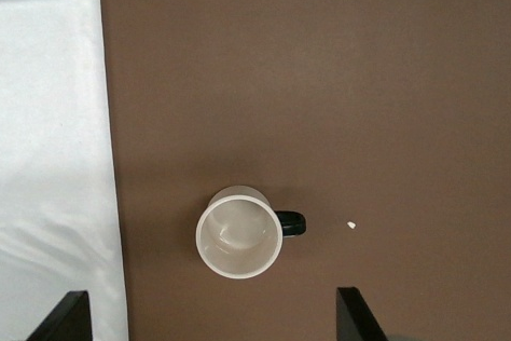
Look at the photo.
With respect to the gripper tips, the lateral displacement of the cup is 0.5 in to the right.
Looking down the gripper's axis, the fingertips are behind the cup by 14.6 in.
